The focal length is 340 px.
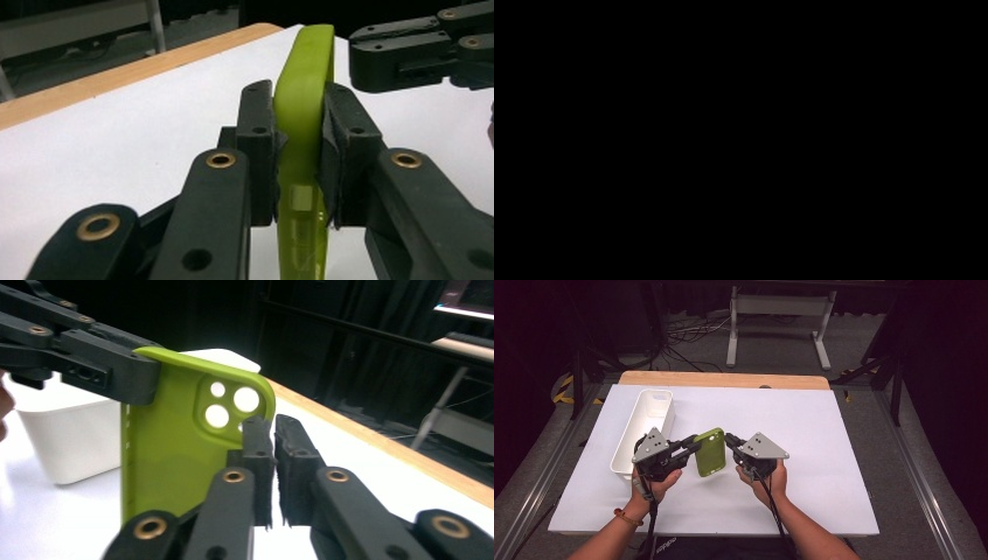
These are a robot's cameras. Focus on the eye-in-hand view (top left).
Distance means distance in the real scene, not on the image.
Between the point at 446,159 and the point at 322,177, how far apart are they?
0.303 metres

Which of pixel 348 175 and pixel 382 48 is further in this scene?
pixel 382 48

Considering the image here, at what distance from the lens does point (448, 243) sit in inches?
2.04

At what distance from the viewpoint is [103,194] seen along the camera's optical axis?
0.299 m

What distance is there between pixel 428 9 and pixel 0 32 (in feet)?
5.447

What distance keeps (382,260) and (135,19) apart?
192.5 centimetres

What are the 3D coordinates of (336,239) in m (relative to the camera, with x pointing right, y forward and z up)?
(0.070, 0.260, -0.077)

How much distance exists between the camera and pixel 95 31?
1.690 meters

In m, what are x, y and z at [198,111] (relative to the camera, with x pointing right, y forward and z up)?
(-0.058, 0.402, 0.034)

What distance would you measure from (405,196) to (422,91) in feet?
1.431

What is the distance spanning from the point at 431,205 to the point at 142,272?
0.056m

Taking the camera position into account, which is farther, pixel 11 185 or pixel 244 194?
pixel 11 185

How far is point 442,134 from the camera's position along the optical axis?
0.363 meters

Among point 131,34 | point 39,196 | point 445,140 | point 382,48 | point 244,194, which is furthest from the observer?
point 131,34

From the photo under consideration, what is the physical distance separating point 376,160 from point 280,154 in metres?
0.032

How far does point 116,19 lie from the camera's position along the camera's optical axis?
1712 mm

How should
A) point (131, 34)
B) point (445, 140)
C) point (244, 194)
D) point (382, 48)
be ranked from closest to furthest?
point (244, 194) → point (382, 48) → point (445, 140) → point (131, 34)

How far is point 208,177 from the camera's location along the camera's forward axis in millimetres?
72

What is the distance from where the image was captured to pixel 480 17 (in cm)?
14.4

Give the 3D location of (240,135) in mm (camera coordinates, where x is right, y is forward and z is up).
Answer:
(-1, 83, 1)

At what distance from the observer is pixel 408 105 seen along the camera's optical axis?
0.410 m

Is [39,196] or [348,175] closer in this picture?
[348,175]

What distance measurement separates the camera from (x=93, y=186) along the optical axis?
1.006ft
